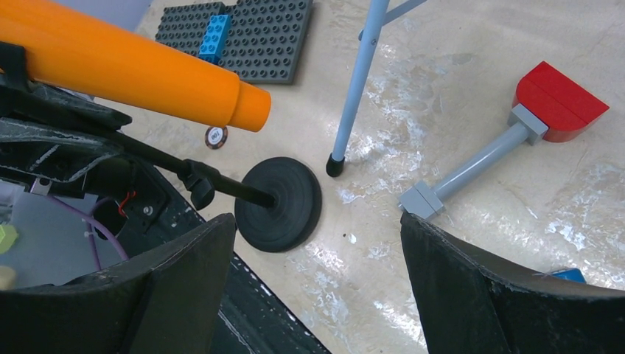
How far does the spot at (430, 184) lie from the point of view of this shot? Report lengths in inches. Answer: ~12.7 inches
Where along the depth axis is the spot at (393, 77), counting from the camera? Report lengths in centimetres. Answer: ~36.3 centimetres
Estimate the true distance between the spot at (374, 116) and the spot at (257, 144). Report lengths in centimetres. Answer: ~15.9 centimetres
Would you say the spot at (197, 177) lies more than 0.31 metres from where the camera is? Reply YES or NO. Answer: NO
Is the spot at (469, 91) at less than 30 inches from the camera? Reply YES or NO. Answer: YES
